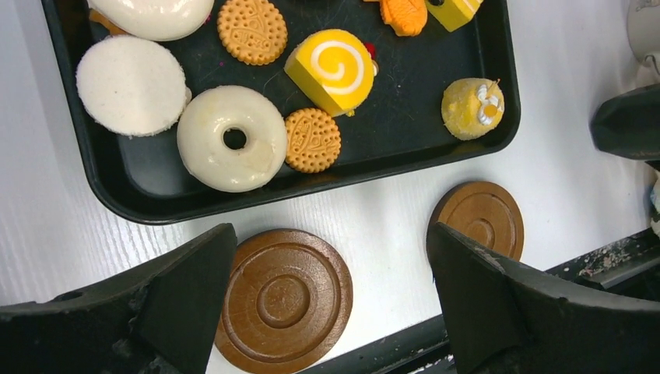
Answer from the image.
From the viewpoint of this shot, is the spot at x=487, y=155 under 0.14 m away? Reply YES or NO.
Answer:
NO
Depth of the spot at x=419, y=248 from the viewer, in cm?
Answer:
30.2 cm
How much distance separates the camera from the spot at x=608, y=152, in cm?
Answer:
37.3 cm
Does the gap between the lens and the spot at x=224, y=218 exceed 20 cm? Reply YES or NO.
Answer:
YES
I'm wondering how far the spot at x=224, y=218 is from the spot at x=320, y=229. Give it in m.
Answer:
0.074 m
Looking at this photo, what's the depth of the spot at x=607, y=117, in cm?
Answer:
35.9 cm
